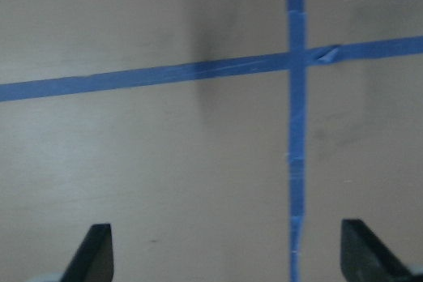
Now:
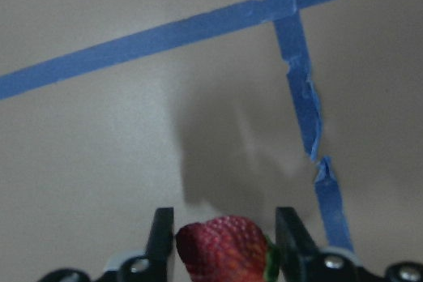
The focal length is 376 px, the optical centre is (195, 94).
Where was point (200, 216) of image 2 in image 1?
out of view
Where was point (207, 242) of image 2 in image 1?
out of view
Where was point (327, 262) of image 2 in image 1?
on the gripper
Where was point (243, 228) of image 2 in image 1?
out of view
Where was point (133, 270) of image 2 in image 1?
on the gripper
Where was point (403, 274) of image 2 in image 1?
on the gripper
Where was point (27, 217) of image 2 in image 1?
out of view
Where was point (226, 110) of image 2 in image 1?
out of view
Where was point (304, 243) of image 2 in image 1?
on the gripper
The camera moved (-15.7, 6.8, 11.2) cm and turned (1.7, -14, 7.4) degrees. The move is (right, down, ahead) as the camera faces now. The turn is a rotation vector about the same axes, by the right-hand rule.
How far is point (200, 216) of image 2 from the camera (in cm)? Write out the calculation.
Same point in image 1: out of view, so can't triangulate
Estimated depth ≈ 16.7 cm
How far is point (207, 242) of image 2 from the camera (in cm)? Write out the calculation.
Same point in image 1: out of view, so can't triangulate
Estimated depth ≈ 13.4 cm
